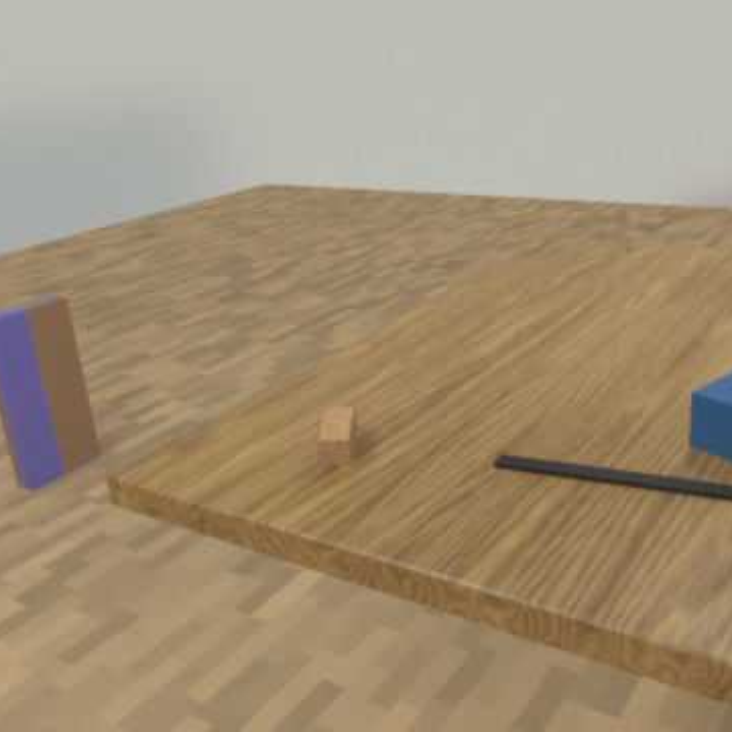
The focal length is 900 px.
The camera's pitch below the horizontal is 21 degrees.
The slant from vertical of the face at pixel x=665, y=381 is 90 degrees.
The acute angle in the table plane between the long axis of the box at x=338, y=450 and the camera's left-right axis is 86 degrees.
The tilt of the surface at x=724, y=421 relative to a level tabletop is 90 degrees.
